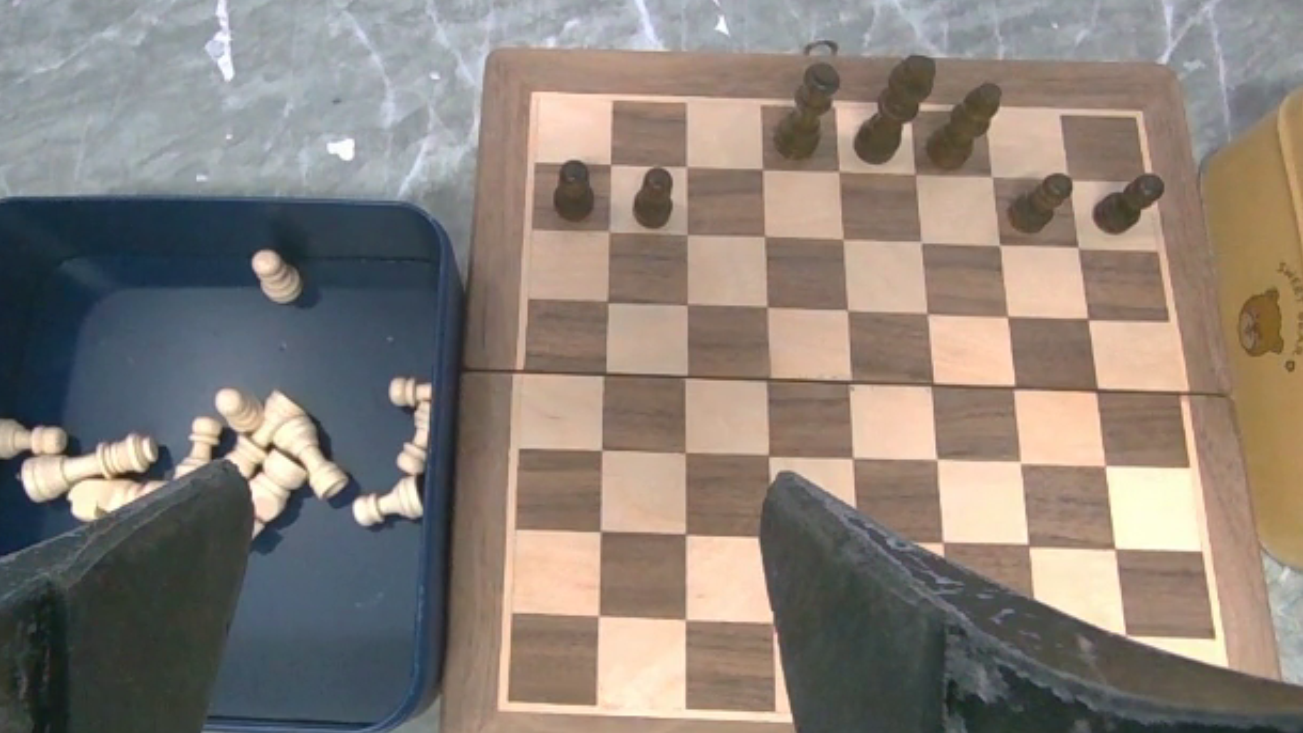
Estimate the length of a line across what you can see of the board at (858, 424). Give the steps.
True size ~ 28.5 cm
Endpoints: (463, 414), (1234, 434)
Size in pixels = sqrt((1234 - 463)**2 + (434 - 414)**2) = 771 px
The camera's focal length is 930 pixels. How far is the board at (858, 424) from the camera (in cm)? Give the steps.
Depth = focal length * true size / size in pixels = 930 * 28.5 / 771 = 34.4 cm
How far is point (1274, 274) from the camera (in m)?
0.35
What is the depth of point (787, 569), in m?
0.13
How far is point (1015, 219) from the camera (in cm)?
36.1
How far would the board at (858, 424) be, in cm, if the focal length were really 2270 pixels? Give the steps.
Depth = focal length * true size / size in pixels = 2270 * 28.5 / 771 = 83.9 cm
